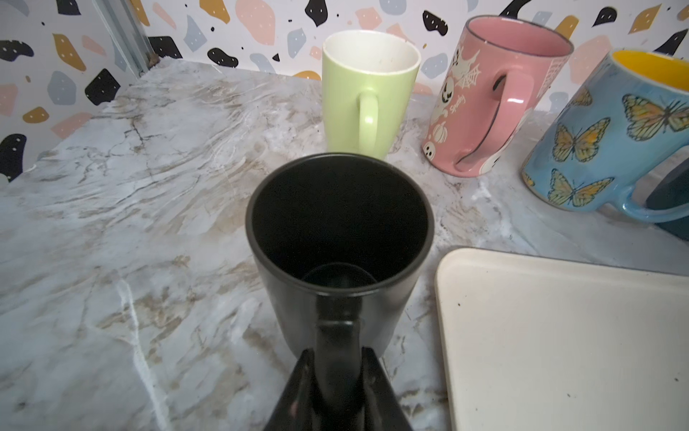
If each object's y is its pixel distance from the top edge of the image, which is farther from zero, the green mug seen at column 371, row 61 or the teal mug seen at column 620, row 126?
the teal mug
With y pointing up, when moving the mouse from the green mug seen at column 371, row 61 to the teal mug seen at column 620, row 126, is the vertical offset positive or negative?
negative
After releasing the green mug seen at column 371, row 61, which way in the camera image should the wrist move to get to the teal mug seen at column 620, row 126, left or right?
right
If the image were rotated 180 degrees, which side of the teal mug seen at column 620, row 126 would the green mug seen at column 371, row 61 be on, left or right?
right
